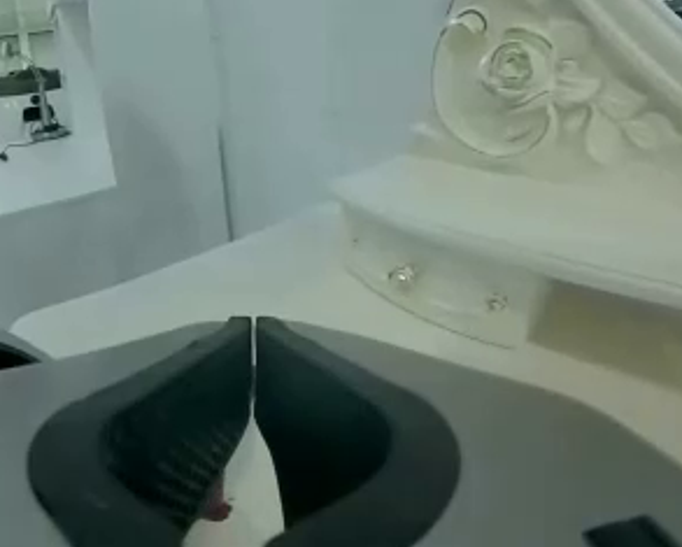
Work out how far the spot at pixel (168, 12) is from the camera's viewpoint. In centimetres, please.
Somewhere near 49.9 cm.
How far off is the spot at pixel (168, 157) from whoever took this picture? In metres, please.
The spot at pixel (168, 157) sits about 0.643 m away.
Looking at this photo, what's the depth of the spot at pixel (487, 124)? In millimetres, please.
306 mm, roughly.
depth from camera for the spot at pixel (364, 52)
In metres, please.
Its depth is about 0.389 m.
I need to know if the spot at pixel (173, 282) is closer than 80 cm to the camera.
yes
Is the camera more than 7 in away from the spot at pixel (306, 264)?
yes
